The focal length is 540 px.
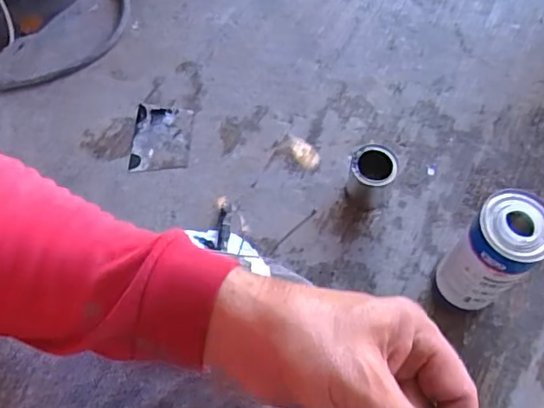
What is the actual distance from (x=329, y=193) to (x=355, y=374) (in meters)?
0.565

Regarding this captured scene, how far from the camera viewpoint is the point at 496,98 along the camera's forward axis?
0.873m

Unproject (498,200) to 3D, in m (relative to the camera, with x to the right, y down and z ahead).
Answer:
(0.248, -0.004, 0.579)

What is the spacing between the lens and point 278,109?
876mm

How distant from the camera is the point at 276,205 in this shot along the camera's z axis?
0.800m

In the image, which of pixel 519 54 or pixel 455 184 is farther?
pixel 519 54

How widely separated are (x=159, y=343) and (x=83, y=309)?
45mm

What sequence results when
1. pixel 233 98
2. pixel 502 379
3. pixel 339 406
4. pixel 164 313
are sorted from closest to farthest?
1. pixel 339 406
2. pixel 164 313
3. pixel 502 379
4. pixel 233 98

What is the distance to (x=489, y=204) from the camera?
580 mm

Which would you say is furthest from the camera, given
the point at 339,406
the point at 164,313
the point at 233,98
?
the point at 233,98

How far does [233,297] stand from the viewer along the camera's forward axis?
0.282m

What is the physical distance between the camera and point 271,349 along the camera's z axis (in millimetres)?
269

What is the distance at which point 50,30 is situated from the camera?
3.170ft

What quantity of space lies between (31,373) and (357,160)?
1.644 ft

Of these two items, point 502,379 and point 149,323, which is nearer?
point 149,323

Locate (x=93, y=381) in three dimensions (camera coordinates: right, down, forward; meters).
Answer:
(-0.134, 0.134, 0.416)

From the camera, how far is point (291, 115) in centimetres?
87.3

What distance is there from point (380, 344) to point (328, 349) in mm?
31

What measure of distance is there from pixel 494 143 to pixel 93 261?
27.90 inches

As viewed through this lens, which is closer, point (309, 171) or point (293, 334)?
point (293, 334)

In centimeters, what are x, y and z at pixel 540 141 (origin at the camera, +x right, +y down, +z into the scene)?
(42.5, -9.9, 83.4)

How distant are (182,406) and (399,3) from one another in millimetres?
810

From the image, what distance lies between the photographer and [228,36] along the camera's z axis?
0.949m
